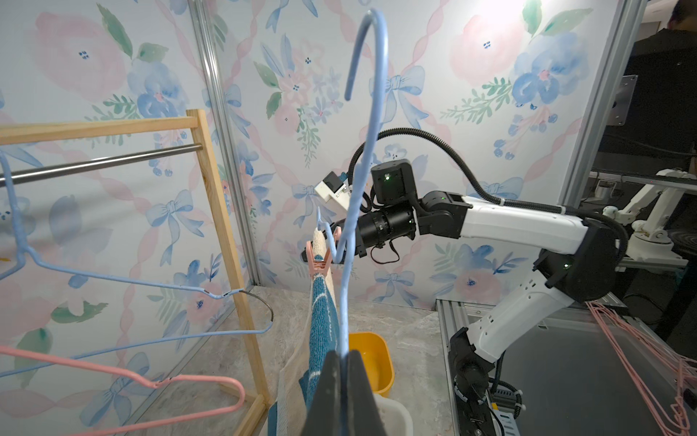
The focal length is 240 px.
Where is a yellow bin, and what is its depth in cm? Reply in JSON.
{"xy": [369, 342], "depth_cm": 68.2}
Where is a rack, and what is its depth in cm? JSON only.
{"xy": [64, 129], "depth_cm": 22.1}
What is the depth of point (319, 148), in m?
0.78
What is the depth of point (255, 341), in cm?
50.7
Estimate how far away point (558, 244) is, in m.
0.39
